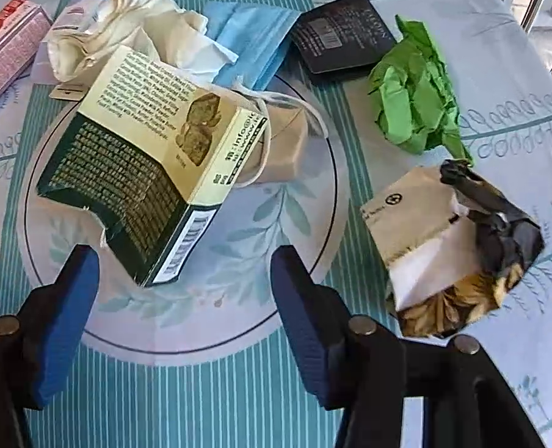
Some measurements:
Prompt: Could you estimate how far the surface at (314, 224) is from the camera?
Response: 7.7 inches

Prompt: Along the viewing direction, how far away is the surface at (135, 260)?
Response: 6.4 inches

Prompt: Depth check: which is nearer the camera, the surface at (441, 364) or the surface at (181, 42)?
Response: the surface at (441, 364)

Prompt: I'd like to know the distance between the surface at (366, 255) and the surface at (273, 178).
Response: 2.5 inches

Prompt: I'd like the distance from the camera to the surface at (366, 255).
Response: 7.5 inches

Prompt: I'd like the distance from the camera to the surface at (157, 349).
Response: 7.0 inches

Prompt: i need the depth for the surface at (273, 178)
Response: 7.8 inches

